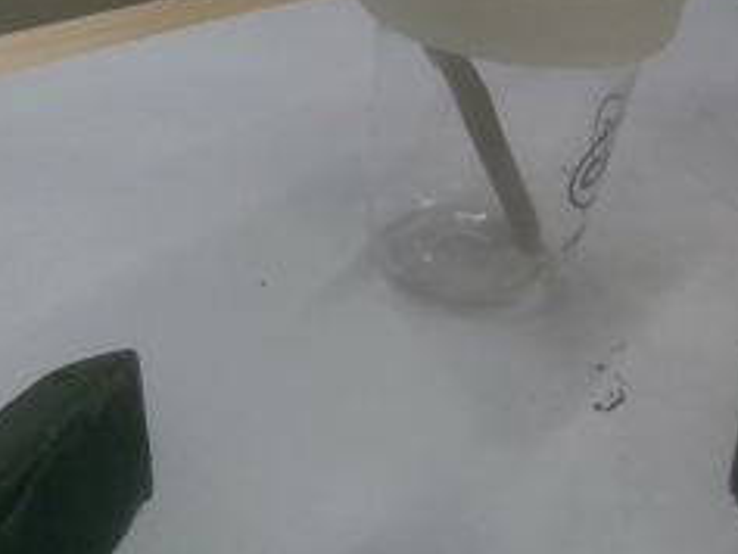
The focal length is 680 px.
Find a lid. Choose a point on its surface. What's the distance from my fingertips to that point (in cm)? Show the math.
Where the fingertips would meet: at (431, 381), depth ≈ 11.4 cm
Lid: at (518, 14), depth ≈ 14.1 cm
Ahead = object depth - fingertip depth = 14.1 - 11.4 = 2.7 cm
Right of the fingertips ≈ 2.1 cm
Down from the fingertips ≈ -7.5 cm
Straight-line distance = √(ahead² + right² + down²) = √(2.7² + 2.1² + (-7.5)²) = 8.2 cm
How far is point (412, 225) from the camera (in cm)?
20.2
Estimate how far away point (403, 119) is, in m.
0.180
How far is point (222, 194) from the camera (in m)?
0.259
